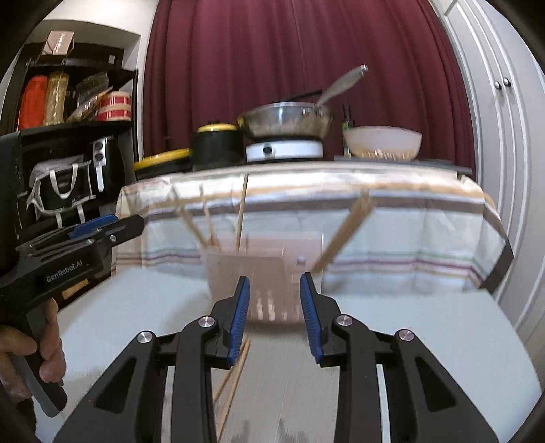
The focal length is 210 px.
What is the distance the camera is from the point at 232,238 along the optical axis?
13.93 inches

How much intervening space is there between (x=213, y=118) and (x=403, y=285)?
1.128 metres

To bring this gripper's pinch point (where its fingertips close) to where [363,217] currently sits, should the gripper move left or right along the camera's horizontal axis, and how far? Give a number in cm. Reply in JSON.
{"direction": "right", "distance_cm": 8.8}

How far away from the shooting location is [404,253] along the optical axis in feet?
1.349

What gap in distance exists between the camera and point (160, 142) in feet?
3.448

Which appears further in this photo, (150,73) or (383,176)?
(150,73)

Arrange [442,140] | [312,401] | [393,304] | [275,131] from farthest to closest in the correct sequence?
[442,140] → [275,131] → [393,304] → [312,401]

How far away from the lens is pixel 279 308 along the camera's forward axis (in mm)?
304

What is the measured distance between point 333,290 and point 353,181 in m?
0.264

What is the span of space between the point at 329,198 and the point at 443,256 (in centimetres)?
31.0

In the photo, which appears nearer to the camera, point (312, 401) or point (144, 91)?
point (312, 401)

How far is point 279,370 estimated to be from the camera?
24.2cm

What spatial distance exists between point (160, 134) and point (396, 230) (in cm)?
128.3

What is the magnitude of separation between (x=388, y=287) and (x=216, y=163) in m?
0.670

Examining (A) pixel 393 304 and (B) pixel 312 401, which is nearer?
(B) pixel 312 401

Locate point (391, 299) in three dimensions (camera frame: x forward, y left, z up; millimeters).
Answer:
(353, -233, -138)

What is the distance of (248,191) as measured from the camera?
19.44 inches

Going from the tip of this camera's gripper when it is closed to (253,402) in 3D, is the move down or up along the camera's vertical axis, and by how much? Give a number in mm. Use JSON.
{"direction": "down", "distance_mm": 177}

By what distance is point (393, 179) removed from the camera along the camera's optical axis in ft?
1.277

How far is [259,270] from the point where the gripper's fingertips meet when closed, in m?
0.159

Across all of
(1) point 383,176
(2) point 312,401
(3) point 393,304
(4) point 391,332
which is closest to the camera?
(2) point 312,401

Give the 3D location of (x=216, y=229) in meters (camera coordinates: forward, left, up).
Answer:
(0.546, 0.157, 0.000)

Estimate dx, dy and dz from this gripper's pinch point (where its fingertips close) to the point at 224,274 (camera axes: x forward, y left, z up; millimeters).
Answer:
(177, 77, -31)

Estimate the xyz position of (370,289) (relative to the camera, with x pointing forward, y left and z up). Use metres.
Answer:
(0.457, -0.233, -0.145)

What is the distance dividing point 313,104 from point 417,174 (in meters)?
0.332

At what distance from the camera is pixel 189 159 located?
0.795 meters

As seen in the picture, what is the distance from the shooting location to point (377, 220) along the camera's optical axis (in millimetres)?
411
